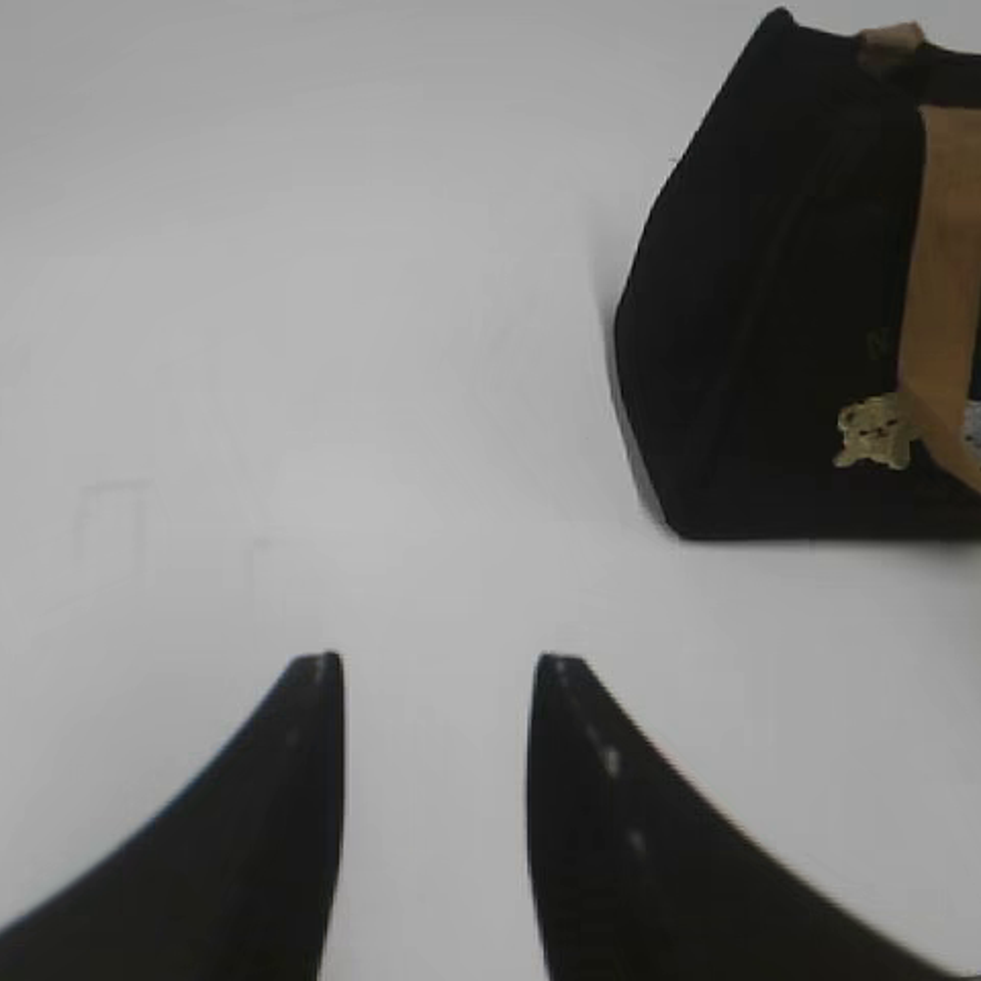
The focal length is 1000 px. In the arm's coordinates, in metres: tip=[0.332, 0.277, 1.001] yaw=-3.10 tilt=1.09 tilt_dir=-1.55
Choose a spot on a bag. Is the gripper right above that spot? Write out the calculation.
Bag: pixel (841, 346)
Going straight down, the gripper lands: below the picture
Gap right in the picture ≈ 0.158 m
Gap up in the picture ≈ 0.229 m
Picture right, in the arm's axes = (cos(yaw), sin(yaw)) = (cos(-3.10), sin(-3.10)) = (-0.999, -0.042)
Picture up, in the arm's axes = (-sin(yaw), cos(yaw)) = (0.042, -0.999)
Move = gap right × picture right + gap up × picture up = 0.158 × (-0.999, -0.042) + 0.229 × (0.042, -0.999) = (-0.148, -0.235) m
Goal = tip + move = (0.332, 0.277) + (-0.148, -0.235) = (0.184, 0.042) m
Distance to move = √((-0.148)² + (-0.235)²) = 0.278 m
Lined up (within 0.02 m)? 0.278 ≥ 0.02, so no
